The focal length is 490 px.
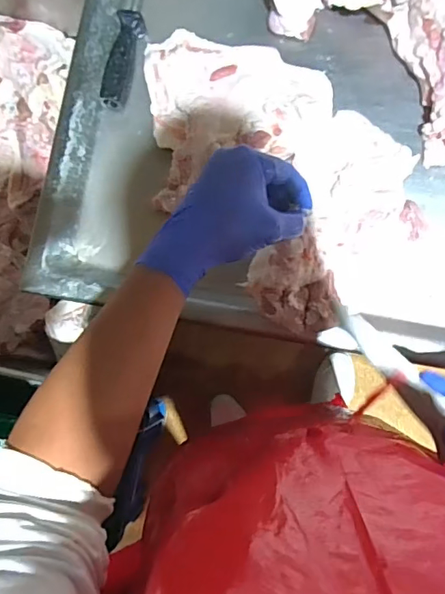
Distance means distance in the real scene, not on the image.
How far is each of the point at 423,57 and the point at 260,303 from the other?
34.4 cm

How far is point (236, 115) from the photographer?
22.42 inches

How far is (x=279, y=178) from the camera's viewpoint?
40.3cm

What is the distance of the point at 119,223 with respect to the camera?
24.10 inches

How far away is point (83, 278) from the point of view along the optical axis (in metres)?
0.586

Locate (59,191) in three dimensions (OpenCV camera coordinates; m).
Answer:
(-0.203, -0.131, 0.605)

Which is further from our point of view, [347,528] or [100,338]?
[100,338]

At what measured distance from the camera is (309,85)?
582 millimetres

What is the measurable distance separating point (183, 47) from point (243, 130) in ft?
0.501

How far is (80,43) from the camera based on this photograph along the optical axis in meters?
0.628

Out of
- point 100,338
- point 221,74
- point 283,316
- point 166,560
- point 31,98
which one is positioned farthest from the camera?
point 31,98

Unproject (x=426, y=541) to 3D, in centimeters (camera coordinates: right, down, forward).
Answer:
(12.0, 14.4, 28.4)

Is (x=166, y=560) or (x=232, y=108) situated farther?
(x=232, y=108)

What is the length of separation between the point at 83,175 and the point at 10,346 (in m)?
0.441

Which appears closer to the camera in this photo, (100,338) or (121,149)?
(100,338)

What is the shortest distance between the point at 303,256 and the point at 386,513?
247 mm

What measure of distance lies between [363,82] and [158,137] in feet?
0.864

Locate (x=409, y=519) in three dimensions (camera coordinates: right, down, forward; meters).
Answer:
(0.118, 0.141, 0.306)

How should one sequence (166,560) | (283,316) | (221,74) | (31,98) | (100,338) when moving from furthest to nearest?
1. (31,98)
2. (221,74)
3. (283,316)
4. (100,338)
5. (166,560)

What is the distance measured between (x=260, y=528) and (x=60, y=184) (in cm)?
47.7

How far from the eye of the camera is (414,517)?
0.307m

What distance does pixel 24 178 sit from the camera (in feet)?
2.773

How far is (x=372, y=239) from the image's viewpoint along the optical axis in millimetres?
548
